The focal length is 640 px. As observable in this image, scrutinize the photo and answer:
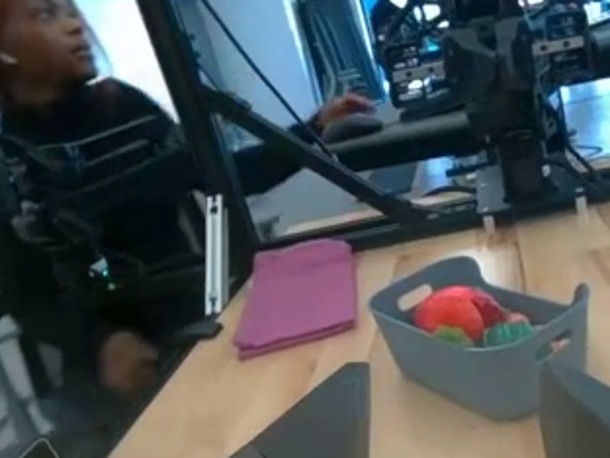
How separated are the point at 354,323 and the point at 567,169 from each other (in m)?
0.34

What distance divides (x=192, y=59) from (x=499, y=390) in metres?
0.55

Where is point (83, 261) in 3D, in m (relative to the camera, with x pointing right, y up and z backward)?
(-0.296, -0.046, -0.914)

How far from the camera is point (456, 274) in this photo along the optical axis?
51.6 centimetres

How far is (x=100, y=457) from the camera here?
0.51 metres

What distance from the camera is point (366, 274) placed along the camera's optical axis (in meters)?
0.70

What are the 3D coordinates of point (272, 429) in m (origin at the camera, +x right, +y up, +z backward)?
(-0.004, -0.025, -0.078)

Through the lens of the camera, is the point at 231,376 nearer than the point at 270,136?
Yes

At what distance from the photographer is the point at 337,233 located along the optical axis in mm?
844

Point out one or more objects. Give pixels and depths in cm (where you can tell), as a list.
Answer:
- container (479, 366): 37.3 cm
- person (34, 40)

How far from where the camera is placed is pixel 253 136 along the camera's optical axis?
842 mm

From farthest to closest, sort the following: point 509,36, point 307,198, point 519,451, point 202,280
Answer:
point 307,198 > point 202,280 > point 509,36 > point 519,451

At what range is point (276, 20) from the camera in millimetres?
5514

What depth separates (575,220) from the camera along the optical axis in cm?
66.5

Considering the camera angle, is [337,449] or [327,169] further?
[327,169]

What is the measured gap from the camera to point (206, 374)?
590mm

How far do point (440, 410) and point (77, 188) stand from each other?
2.139 ft

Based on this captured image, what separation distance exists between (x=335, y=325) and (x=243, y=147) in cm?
36.1
